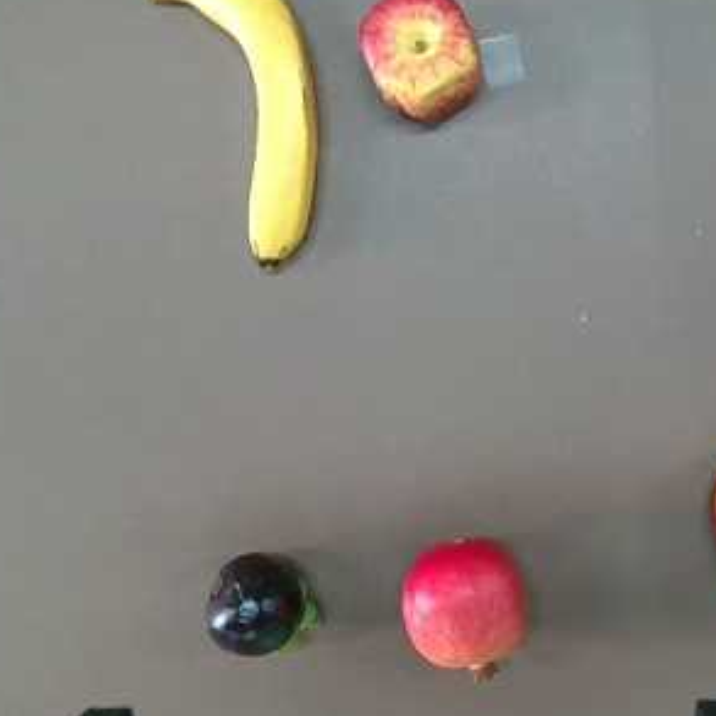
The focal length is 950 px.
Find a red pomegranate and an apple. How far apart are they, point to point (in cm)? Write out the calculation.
Red pomegranate: at (465, 607), depth ≈ 55.7 cm
Apple: at (416, 37), depth ≈ 52.4 cm
Offset in the image plane ≈ 32.5 cm
Depth offset = 55.7 - 52.4 = 3.3 cm
Straight-line distance = √(offset in the image plane² + depth offset²) = √(32.5² + 3.3²) = 32.7 cm
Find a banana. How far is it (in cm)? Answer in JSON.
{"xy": [238, 1], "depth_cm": 55.6}
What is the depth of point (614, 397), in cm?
60.6
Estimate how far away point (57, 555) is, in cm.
62.6
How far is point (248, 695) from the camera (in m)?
0.635
